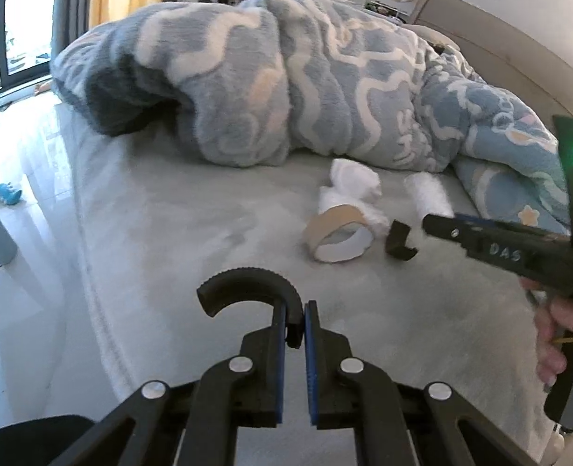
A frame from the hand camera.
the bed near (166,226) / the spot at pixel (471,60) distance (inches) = 75.9
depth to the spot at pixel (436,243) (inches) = 11.2
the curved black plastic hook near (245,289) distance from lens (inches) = 5.0
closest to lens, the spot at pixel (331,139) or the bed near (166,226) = bed near (166,226)
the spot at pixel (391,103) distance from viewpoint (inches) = 12.5
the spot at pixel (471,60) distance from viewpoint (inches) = 49.3
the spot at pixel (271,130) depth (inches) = 10.0
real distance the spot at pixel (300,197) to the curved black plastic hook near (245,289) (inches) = 6.7
